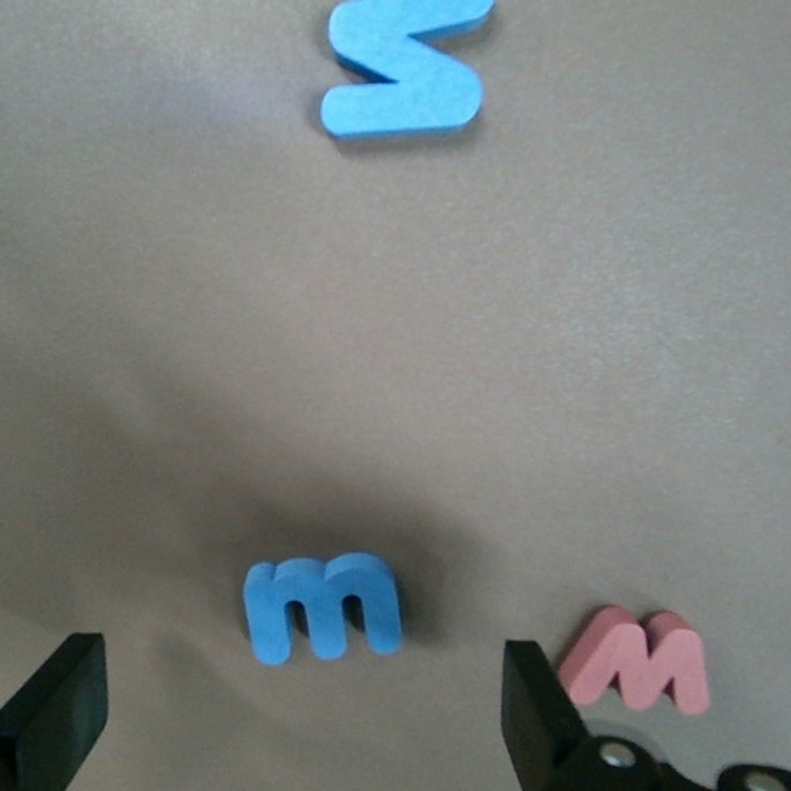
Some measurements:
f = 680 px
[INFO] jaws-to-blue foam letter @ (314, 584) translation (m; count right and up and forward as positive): (0.00, 0.02, 0.00)
